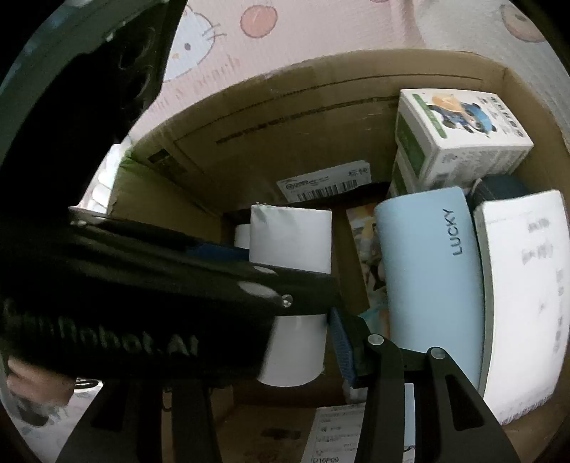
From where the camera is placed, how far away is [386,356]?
6.5cm

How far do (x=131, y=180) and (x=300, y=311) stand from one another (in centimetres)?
15.9

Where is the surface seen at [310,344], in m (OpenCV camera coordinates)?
(0.013, 0.056, 0.107)

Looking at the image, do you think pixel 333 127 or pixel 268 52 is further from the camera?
pixel 268 52

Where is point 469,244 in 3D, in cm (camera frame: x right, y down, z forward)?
(10.4, 0.3, 9.1)

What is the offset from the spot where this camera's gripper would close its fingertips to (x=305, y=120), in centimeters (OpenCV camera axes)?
(1.2, -12.0, 0.6)

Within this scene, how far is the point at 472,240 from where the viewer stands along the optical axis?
9.0cm

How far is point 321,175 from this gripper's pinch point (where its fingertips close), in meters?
0.119

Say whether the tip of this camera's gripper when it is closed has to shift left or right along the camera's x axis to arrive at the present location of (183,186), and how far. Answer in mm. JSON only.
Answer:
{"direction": "left", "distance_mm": 100}

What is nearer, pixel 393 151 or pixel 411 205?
pixel 411 205

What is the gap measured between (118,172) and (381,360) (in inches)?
7.82

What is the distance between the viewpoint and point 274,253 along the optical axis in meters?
0.109

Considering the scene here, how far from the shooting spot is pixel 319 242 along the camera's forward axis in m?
0.116

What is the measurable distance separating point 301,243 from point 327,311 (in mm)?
37

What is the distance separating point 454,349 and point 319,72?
178mm

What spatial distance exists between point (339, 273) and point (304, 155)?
0.425 ft

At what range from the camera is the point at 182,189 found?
193mm

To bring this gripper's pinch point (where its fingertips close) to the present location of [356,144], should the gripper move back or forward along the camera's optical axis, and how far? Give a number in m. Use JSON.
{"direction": "forward", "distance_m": 0.027}

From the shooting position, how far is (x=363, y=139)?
150 millimetres

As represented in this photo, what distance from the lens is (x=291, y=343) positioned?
10.3 centimetres

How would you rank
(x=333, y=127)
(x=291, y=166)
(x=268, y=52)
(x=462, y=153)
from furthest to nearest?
(x=268, y=52) > (x=291, y=166) > (x=333, y=127) > (x=462, y=153)

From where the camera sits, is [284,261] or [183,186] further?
[183,186]

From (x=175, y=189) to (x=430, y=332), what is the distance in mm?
231

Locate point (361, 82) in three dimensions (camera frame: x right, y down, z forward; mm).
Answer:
(48, -99, 105)

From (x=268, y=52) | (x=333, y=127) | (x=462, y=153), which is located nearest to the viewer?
(x=462, y=153)

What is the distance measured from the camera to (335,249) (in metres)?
0.238

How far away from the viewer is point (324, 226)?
11.8 cm
